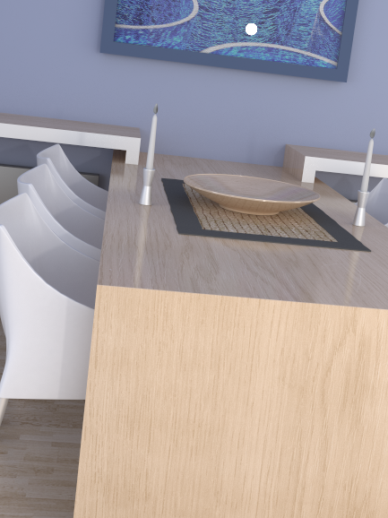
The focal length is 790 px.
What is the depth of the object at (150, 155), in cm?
270.4
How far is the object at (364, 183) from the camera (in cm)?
279.7
